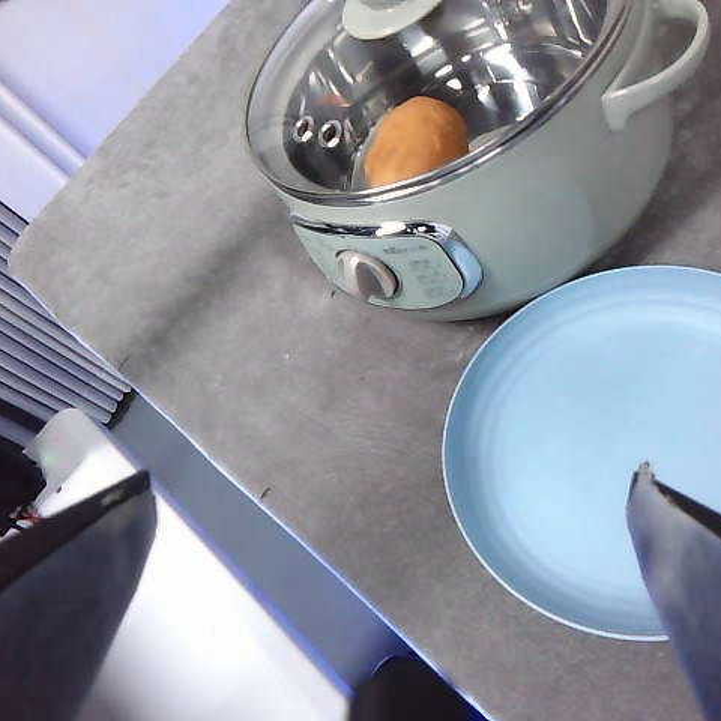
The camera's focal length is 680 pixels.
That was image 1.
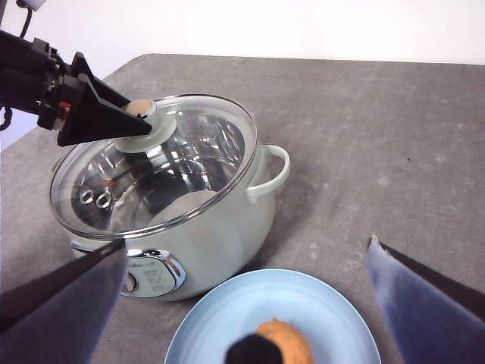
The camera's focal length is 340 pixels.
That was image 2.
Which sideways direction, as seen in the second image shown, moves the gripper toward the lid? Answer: left
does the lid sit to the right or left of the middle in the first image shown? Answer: right
